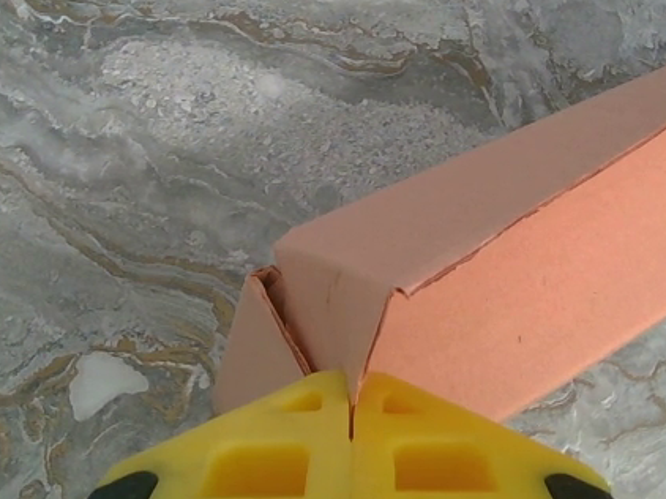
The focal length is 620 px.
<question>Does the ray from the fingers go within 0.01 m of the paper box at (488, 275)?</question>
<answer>No.</answer>
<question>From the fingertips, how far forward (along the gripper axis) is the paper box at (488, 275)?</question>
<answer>Ignoring sideways offset, the paper box at (488, 275) is ahead of the fingertips along the gripper's axis by 35 mm.</answer>
